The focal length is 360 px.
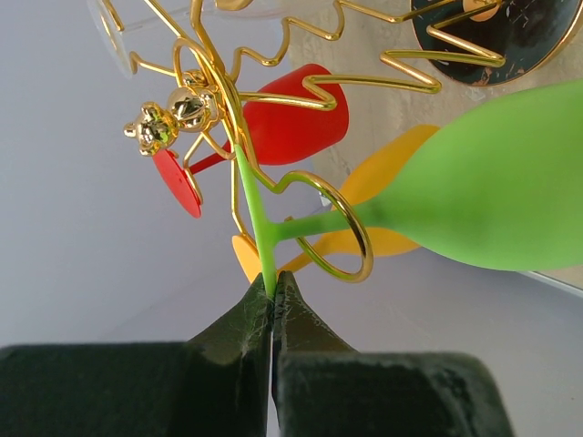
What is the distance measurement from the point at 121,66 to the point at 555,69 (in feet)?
1.164

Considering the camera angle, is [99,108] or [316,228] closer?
[316,228]

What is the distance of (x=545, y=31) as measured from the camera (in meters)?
0.283

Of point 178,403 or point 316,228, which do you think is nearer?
point 178,403

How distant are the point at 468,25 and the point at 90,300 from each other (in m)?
0.625

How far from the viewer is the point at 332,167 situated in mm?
661

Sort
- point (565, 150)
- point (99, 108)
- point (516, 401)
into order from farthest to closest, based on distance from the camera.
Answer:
1. point (99, 108)
2. point (516, 401)
3. point (565, 150)

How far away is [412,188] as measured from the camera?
5.68 inches

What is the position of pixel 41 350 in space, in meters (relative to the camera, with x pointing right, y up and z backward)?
(-0.024, -0.012, -0.034)

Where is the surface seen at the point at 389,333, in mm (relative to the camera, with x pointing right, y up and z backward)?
(123, -147, -464)

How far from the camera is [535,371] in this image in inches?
14.74

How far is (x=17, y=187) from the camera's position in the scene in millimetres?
470

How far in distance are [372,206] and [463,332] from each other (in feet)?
1.200

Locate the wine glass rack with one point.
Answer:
(219, 100)

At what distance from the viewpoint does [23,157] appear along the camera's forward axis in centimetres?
46.4

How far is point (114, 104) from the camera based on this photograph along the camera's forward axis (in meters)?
0.502

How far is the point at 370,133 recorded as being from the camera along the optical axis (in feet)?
1.754

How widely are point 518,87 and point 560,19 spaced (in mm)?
65

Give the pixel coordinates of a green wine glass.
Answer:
[492, 191]
